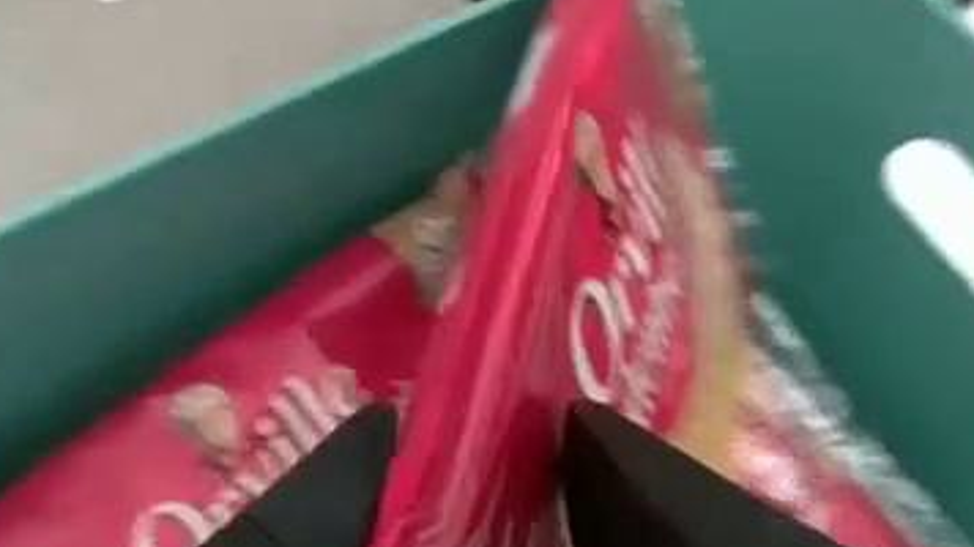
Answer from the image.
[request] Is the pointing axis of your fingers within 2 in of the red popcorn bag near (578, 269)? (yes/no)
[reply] yes
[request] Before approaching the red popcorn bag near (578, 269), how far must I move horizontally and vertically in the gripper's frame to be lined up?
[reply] right by 0.01 m / up by 0.02 m
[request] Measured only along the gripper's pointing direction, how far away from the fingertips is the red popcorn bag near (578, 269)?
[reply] 0.01 m
